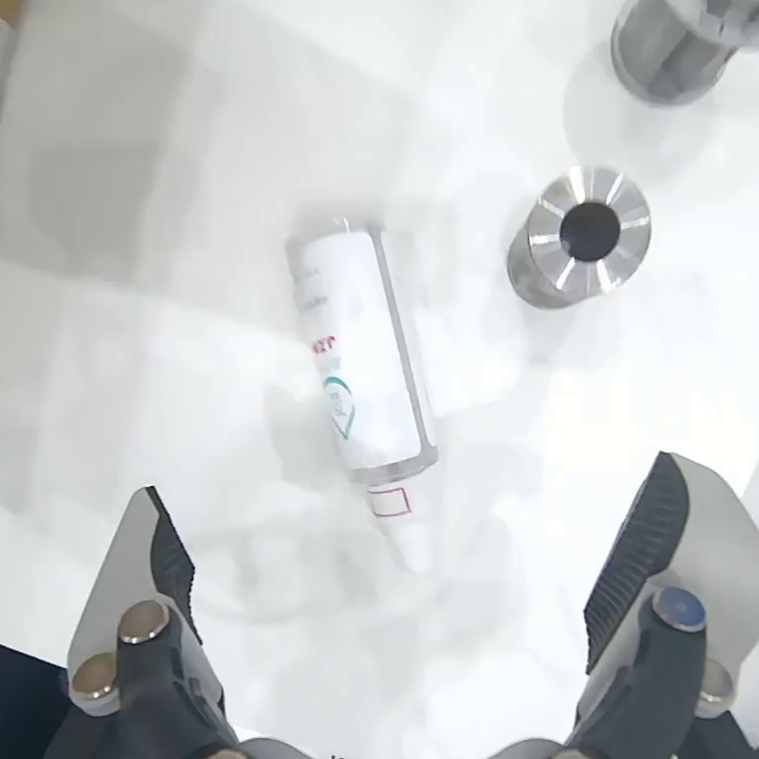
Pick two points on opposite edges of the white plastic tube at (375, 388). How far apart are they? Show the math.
Physical size ≈ 15.5 cm
Edges: (331, 234), (428, 569)
Size in the image = √((428 − 331)² + (569 − 234)²) = 349 px
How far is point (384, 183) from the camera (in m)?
0.20
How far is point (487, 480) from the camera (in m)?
0.23
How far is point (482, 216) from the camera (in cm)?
20.4
